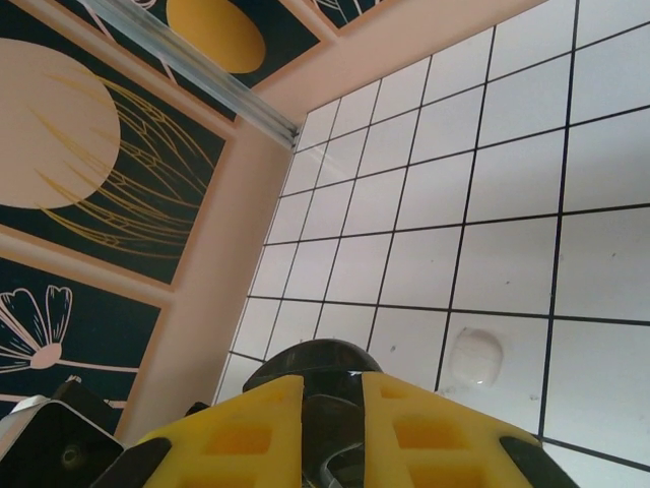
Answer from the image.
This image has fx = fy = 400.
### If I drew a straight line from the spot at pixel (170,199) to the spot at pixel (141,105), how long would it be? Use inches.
6.7 inches

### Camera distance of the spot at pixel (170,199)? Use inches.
28.5 inches

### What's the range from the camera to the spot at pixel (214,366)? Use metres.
0.718 metres

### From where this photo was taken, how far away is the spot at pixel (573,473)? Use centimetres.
29.5 centimetres

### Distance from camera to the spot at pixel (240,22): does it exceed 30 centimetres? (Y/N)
Y

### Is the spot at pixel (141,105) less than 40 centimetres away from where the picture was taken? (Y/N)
N

